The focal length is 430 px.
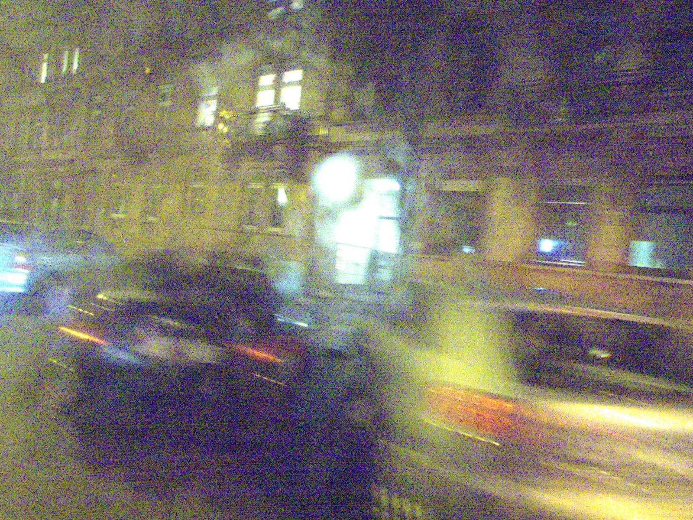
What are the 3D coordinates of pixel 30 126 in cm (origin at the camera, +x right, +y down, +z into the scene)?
(-1850, -750, 2532)

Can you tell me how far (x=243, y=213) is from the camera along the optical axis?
15.8m

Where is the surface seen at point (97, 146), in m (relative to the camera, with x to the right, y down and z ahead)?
(-12.27, -5.38, 21.32)

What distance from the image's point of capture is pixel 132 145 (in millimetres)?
19732

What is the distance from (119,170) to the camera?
799 inches

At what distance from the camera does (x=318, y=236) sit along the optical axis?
13838 mm

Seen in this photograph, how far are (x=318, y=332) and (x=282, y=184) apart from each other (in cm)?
837

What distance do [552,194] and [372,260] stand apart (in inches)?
257

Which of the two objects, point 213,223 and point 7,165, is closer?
point 213,223

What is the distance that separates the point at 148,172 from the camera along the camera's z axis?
62.6 ft

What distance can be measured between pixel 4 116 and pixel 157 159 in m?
17.9

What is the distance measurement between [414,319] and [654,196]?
11.2 metres

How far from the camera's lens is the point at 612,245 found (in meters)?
9.45

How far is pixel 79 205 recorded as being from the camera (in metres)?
22.4

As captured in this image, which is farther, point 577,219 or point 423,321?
point 577,219

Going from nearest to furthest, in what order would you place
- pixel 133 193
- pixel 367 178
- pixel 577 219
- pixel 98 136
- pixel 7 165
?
pixel 367 178
pixel 577 219
pixel 133 193
pixel 98 136
pixel 7 165

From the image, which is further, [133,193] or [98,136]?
[98,136]

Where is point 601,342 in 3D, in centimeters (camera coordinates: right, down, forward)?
(144, 45, 239)

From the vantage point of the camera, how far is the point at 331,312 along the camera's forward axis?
10.1m

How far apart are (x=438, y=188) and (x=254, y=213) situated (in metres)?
9.34

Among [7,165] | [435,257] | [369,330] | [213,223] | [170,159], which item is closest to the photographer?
[369,330]

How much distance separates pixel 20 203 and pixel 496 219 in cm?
2727

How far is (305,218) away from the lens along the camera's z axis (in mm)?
14060
